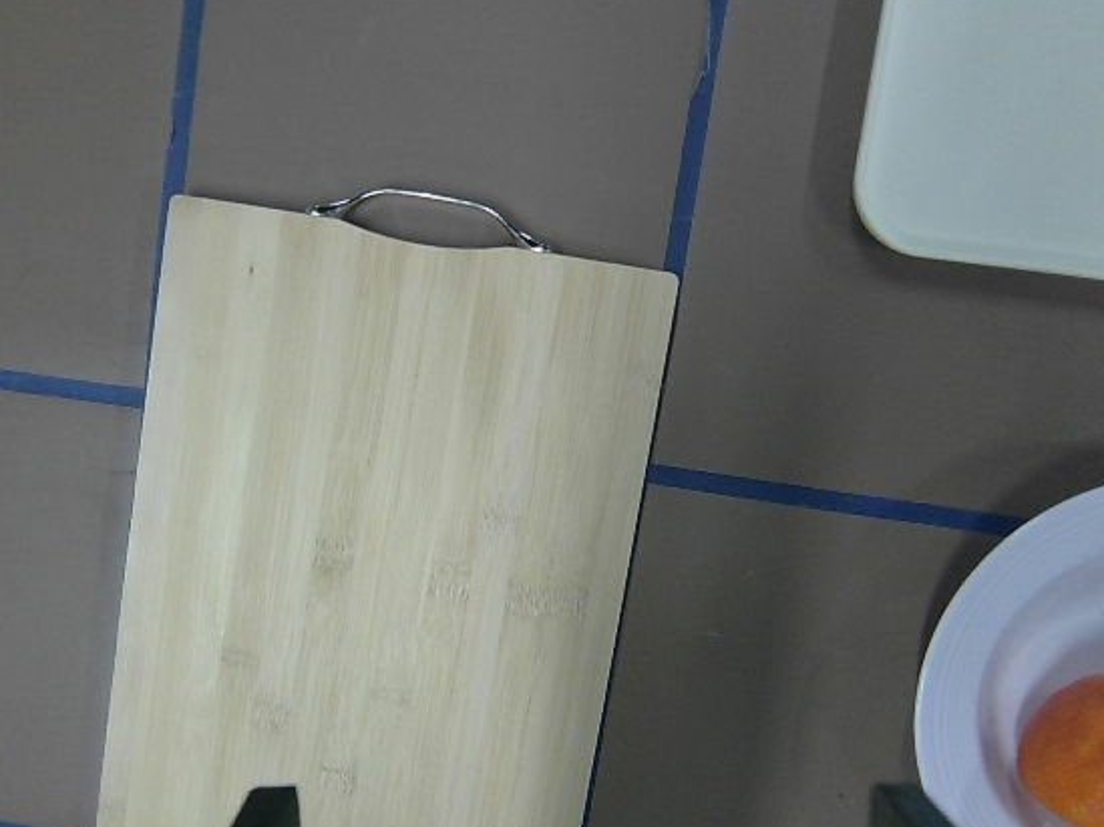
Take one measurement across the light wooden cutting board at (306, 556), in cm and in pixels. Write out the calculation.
Real span ~ 24.4 cm
Edge pixels: (131, 528), (620, 606)
Span in the image = sqrt((620 - 131)**2 + (606 - 528)**2) = 495 px
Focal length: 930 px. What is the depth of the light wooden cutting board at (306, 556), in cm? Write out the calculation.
Depth = focal length * real span / span in the image = 930 * 24.4 / 495 = 45.8 cm
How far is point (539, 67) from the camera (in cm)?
43.5
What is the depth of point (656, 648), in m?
0.463
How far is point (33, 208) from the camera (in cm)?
45.3
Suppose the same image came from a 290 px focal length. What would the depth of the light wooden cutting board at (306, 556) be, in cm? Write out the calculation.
Depth = focal length * real span / span in the image = 290 * 24.4 / 495 = 14.3 cm
